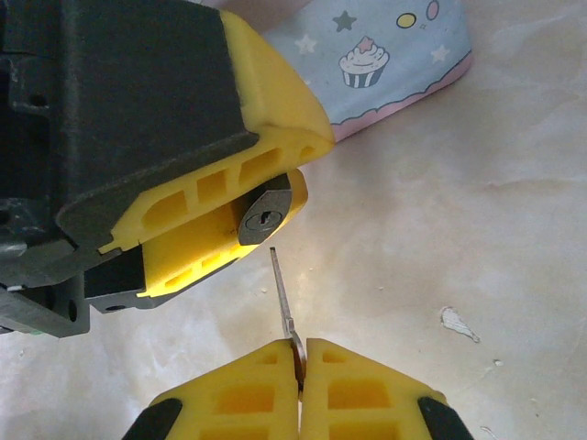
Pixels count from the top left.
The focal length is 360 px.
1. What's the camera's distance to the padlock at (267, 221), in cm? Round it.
I'd say 11 centimeters.
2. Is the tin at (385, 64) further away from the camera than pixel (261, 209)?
Yes.
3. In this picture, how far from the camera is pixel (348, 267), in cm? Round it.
Around 13 centimeters.
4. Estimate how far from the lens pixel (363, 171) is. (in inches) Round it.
About 6 inches from the camera.
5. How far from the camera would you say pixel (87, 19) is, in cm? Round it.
7 centimeters.
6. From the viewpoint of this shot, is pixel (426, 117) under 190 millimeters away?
Yes.
